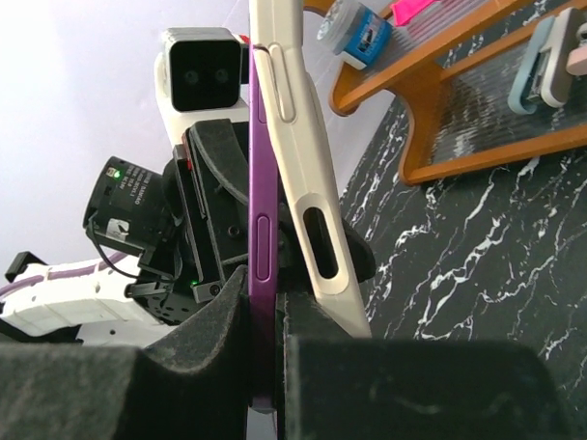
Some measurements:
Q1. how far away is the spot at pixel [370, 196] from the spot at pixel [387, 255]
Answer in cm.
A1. 14.3 centimeters.

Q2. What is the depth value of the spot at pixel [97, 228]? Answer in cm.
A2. 28.2 centimeters.

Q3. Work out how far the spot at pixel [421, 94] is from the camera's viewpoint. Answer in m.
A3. 0.601 meters.

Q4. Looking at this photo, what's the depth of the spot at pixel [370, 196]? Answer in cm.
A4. 71.0 centimeters.

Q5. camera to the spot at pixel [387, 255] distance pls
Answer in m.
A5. 0.599 meters.

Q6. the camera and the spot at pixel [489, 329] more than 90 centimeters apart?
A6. No.

